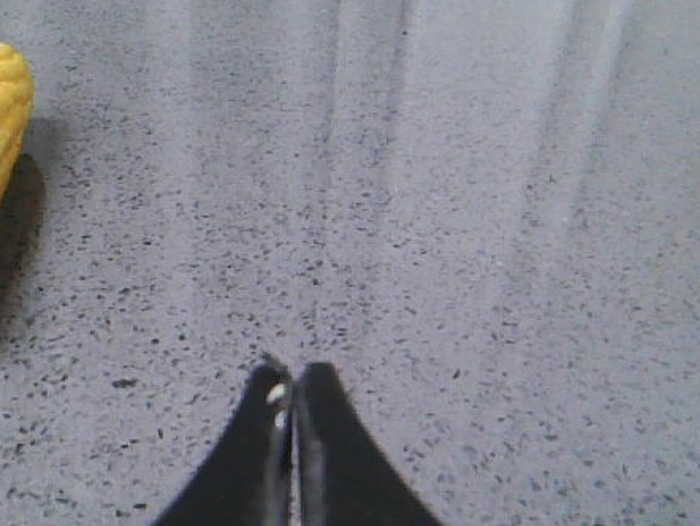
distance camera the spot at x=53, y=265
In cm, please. 23.9cm
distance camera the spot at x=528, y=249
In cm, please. 27.6cm
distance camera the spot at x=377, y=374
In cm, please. 21.6cm
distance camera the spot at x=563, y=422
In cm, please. 21.0cm
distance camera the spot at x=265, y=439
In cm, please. 9.0cm
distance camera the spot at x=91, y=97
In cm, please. 34.7cm
